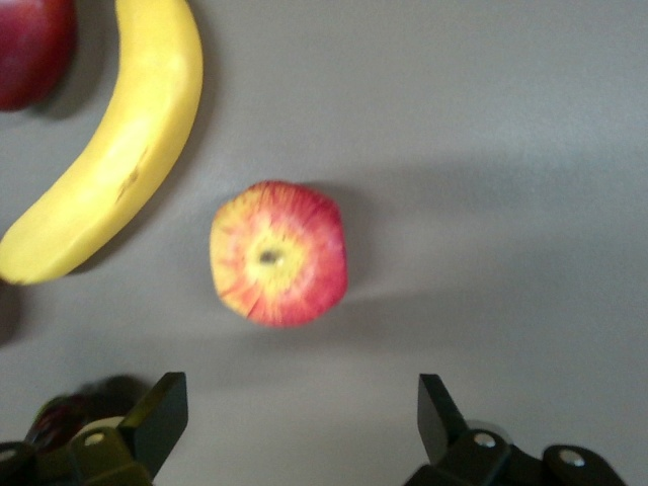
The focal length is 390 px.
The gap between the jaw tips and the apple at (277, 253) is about 6 cm.
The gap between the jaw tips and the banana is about 14 cm.
